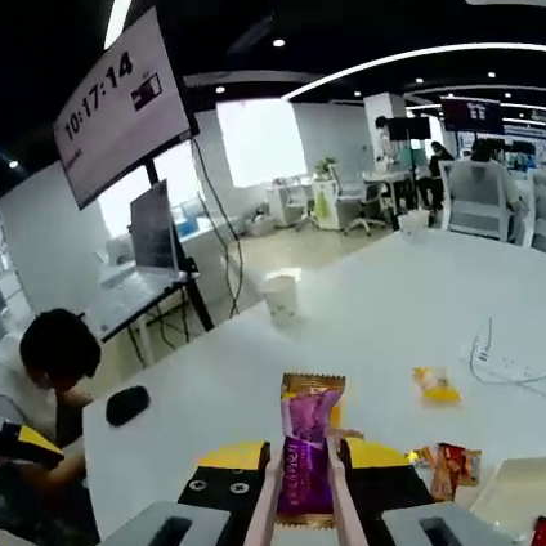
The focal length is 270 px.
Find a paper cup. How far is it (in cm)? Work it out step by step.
Location: (280, 291)
Edge pixels: (275, 276), (290, 321)
Size in pixels = sqrt((290 - 275)^2 + (321 - 276)^2) = 47 px
Real size ≈ 9.7 cm
Depth = focal length * real size / size in pixels = 270 * 9.7 / 47 = 55.7 cm
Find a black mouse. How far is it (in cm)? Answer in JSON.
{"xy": [130, 401], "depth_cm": 40.4}
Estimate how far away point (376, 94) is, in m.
4.578
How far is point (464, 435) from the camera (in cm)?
26.5
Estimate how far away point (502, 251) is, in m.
0.666
